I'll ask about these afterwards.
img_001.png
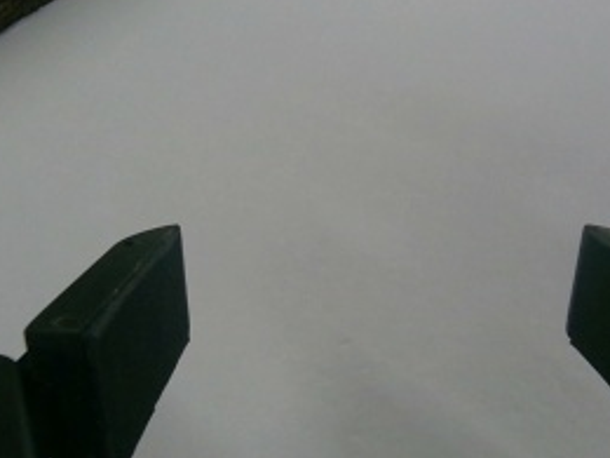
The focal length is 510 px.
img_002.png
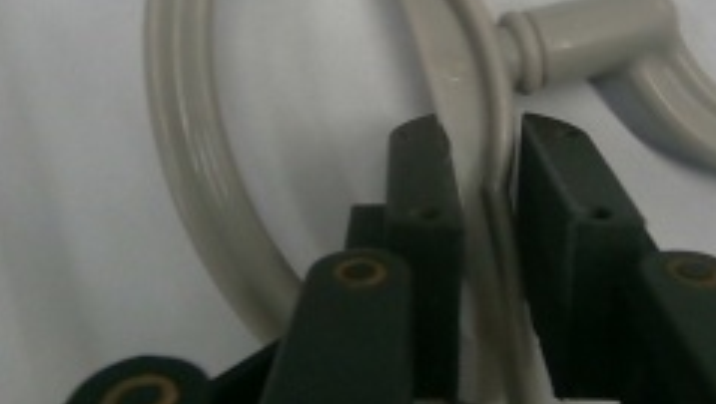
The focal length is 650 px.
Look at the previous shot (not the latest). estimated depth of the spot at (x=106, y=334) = 70 mm
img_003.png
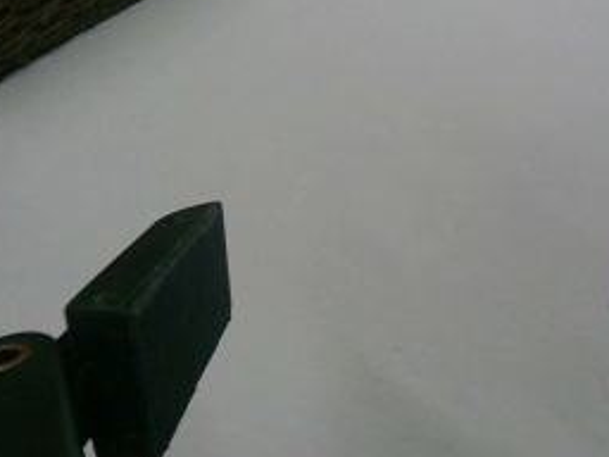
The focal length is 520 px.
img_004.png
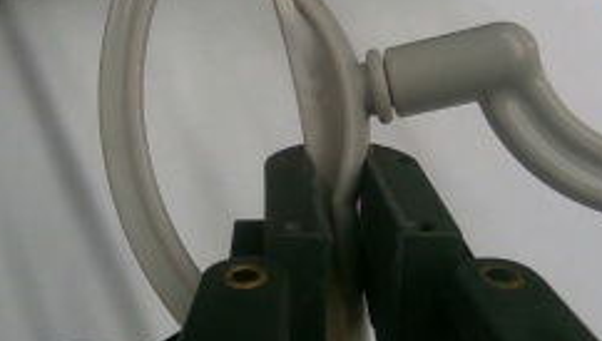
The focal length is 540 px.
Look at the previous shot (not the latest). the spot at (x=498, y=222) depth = 213 mm
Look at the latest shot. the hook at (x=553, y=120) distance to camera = 90 mm
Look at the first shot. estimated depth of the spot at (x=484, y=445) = 158 mm
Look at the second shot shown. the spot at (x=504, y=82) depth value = 90 mm
